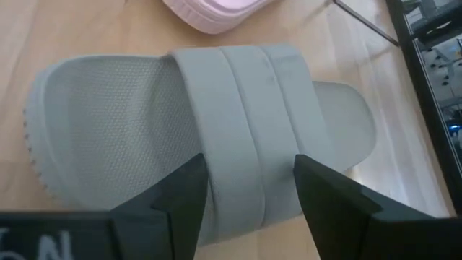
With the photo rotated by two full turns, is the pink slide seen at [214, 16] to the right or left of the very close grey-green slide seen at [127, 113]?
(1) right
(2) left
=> (1)
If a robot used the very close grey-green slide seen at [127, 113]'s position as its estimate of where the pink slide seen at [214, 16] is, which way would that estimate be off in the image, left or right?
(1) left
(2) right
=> (1)
